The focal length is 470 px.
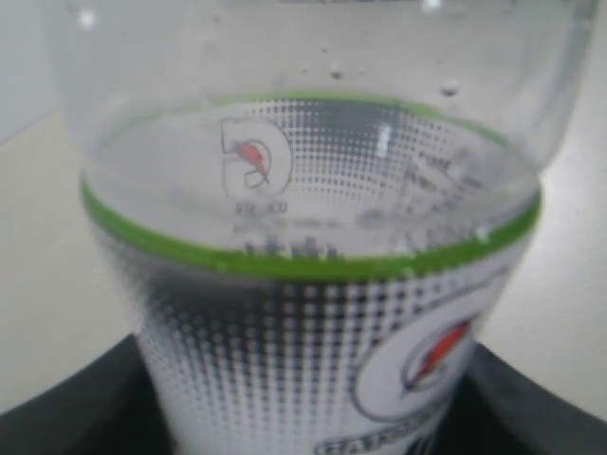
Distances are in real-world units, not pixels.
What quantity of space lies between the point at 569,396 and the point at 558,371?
0.035ft

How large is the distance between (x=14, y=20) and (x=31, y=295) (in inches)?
10.00

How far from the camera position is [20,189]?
356 mm

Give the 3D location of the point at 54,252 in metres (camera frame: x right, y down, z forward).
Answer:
(-0.151, 0.028, 0.288)

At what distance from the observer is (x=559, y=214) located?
0.254 metres

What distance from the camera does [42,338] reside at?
23.5cm

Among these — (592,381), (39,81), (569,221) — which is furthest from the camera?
(39,81)

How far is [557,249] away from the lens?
0.233 m

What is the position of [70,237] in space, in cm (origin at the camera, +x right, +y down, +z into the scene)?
(-14.6, 2.0, 29.8)

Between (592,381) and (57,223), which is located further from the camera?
(57,223)

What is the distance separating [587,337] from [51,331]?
0.810 ft

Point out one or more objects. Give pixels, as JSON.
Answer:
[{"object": "bottle", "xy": [313, 284]}]

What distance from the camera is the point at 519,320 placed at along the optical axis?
20.4 cm

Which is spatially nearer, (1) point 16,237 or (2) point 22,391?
(2) point 22,391

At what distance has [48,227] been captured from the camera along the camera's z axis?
31.0 centimetres

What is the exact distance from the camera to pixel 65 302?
252 mm

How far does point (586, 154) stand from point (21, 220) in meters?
0.372

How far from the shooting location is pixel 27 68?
0.409 meters
